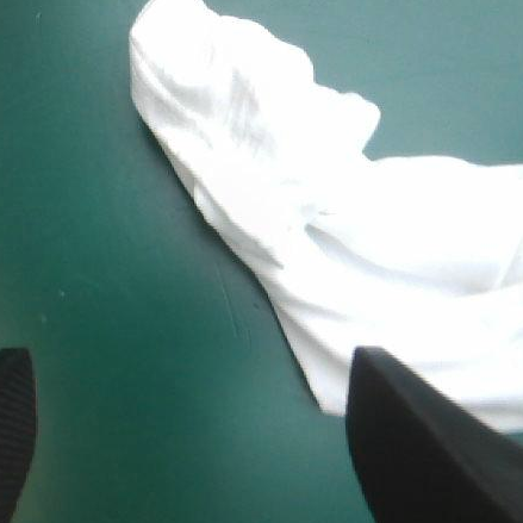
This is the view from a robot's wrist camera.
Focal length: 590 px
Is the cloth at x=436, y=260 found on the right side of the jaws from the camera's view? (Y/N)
Y

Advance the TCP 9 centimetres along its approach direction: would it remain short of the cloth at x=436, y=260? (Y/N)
Y

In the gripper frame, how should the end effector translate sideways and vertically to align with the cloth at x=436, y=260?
right: 11.1 centimetres, down: 3.4 centimetres

